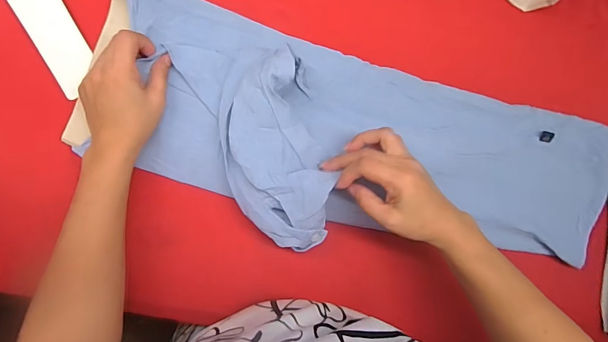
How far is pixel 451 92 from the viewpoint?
44.5 cm

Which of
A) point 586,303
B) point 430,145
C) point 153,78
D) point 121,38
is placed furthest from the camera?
point 586,303

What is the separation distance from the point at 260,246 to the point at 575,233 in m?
0.412

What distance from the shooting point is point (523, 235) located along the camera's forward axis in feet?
1.540

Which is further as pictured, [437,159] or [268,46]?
[437,159]

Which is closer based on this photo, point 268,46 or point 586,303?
point 268,46

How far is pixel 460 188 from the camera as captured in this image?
46.1 cm

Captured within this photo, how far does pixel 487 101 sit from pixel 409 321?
0.971 ft

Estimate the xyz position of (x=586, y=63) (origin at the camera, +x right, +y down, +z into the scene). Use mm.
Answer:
(403, -155, 518)

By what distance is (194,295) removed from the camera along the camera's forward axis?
416mm

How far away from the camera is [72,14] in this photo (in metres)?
0.366

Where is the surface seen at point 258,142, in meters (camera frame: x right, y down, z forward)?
(-0.049, -0.030, 0.368)

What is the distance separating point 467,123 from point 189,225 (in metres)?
0.364

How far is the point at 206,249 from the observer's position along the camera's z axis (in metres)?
0.421

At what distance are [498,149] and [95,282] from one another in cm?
48.2

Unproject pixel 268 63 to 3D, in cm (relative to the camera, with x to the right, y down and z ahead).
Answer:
(-3.8, -11.2, 36.0)

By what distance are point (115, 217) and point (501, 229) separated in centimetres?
45.7

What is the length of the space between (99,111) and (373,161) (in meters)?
0.269

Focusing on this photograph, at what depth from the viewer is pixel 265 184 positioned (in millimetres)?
362

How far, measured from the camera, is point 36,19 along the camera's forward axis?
0.354 m

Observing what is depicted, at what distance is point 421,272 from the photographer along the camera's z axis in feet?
1.485

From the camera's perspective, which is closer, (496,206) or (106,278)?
(106,278)

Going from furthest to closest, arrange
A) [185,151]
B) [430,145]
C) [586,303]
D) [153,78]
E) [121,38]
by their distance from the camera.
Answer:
[586,303] → [430,145] → [185,151] → [153,78] → [121,38]
